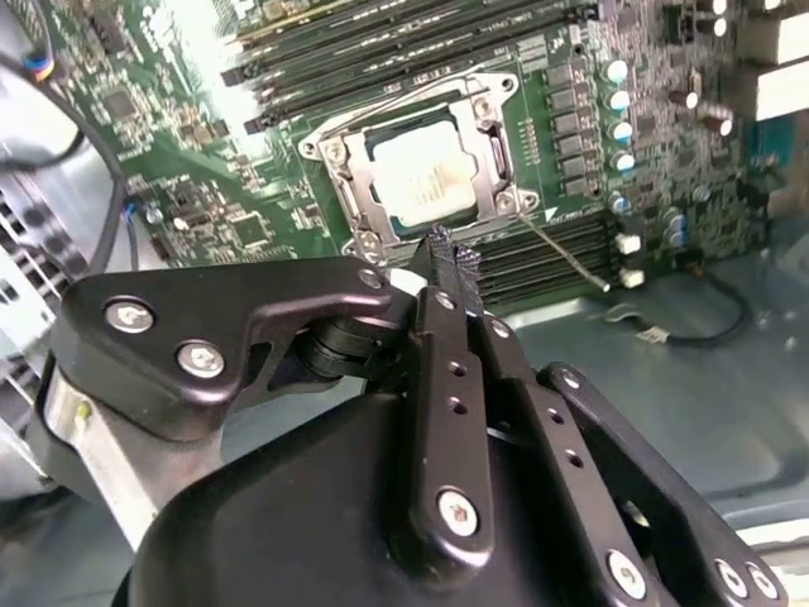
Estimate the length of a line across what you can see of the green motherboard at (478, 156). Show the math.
True size ≈ 29.7 cm
Edges: (119, 156), (745, 156)
Apparent size = 745 - 119 = 626 px
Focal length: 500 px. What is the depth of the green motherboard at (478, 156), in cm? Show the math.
Distance from the camera = focal length * true size / apparent size = 500 * 29.7 / 626 = 23.7 cm
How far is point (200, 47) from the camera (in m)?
0.21
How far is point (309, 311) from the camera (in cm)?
9.5
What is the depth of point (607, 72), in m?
0.21
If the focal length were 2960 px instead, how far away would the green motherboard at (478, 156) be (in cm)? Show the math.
Distance from the camera = focal length * true size / apparent size = 2960 * 29.7 / 626 = 140.4 cm
